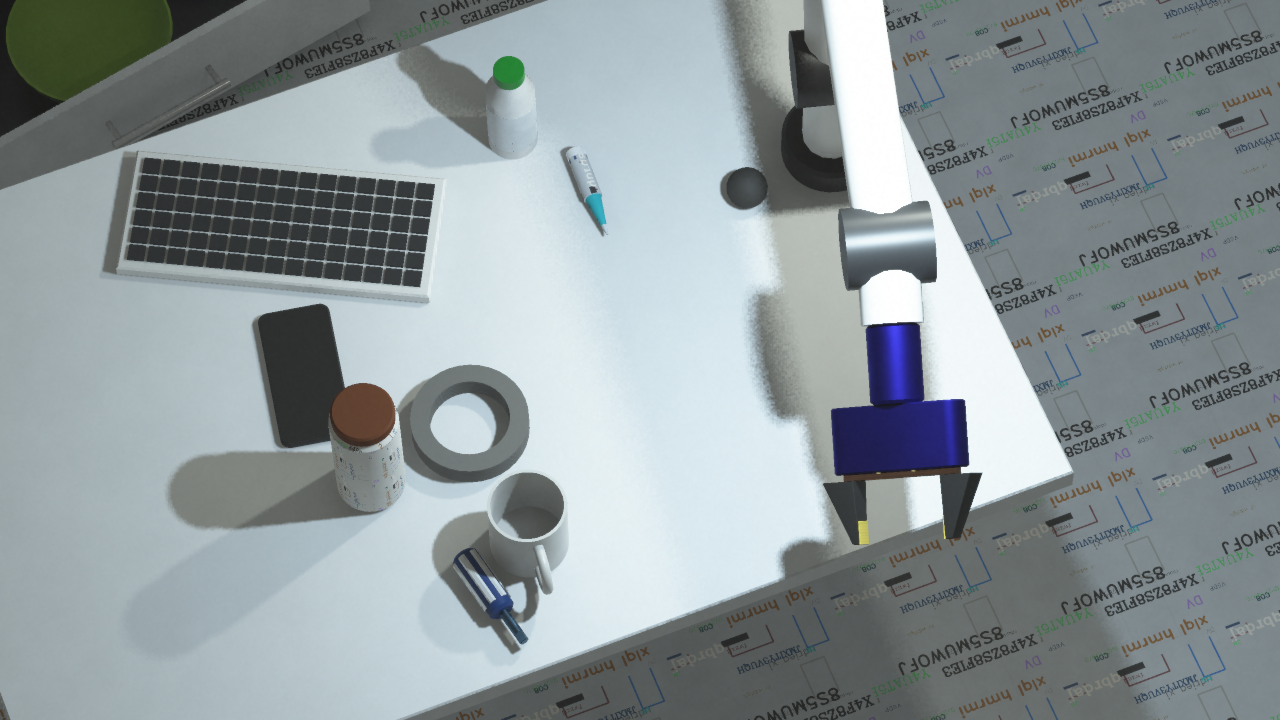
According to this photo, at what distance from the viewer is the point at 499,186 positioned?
16.135ft

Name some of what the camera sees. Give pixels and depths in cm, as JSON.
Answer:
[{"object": "marker", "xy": [587, 183], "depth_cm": 489.8}]

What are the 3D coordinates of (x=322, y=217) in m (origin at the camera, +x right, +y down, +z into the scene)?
(-0.304, -0.136, 4.885)

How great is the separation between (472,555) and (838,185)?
523 mm

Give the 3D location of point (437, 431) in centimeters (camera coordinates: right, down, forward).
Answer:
(-19.0, 6.7, 480.0)

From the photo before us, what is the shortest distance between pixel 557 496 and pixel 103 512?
0.43 meters

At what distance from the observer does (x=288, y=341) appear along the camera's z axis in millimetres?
4835

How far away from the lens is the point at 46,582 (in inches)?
186.34

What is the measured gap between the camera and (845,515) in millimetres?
4539

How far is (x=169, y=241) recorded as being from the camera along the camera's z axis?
487.8 centimetres

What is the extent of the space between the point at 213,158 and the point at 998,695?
1.23 meters

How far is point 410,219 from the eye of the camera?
16.032ft

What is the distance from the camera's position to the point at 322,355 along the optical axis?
482.8 centimetres

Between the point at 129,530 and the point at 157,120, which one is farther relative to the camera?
the point at 157,120

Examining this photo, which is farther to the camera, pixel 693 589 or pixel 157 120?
pixel 157 120

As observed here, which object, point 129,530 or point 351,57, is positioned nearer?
point 129,530

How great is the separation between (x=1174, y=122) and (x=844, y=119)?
1506mm

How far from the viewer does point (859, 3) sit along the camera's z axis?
179.46 inches
